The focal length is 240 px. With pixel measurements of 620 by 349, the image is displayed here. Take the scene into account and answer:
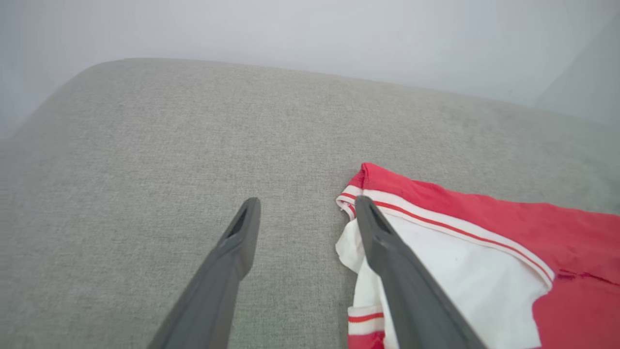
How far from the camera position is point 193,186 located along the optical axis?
20.8 centimetres

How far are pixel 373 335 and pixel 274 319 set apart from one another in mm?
64

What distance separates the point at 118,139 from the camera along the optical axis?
0.241 m

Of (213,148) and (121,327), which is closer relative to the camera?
(121,327)

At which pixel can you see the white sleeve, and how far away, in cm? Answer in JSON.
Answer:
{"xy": [484, 272], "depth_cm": 17.4}

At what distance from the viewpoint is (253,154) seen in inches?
9.47

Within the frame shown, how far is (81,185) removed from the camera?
20.1 cm

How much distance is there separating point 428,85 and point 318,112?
1.437 feet

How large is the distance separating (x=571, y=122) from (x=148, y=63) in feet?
2.231

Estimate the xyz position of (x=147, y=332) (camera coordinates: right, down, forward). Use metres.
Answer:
(-0.101, 0.105, 0.141)

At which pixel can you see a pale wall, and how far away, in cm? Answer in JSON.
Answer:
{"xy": [310, 29], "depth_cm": 48.4}

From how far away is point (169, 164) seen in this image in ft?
0.734

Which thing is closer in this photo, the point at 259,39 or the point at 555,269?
the point at 555,269

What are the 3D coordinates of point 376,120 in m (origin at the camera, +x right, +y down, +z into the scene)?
(0.085, -0.055, 0.299)

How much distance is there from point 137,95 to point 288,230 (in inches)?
10.63

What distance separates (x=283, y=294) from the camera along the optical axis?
0.533ft

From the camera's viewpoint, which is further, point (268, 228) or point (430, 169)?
point (430, 169)

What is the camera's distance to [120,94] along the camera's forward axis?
29.9 centimetres

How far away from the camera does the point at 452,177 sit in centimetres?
24.7
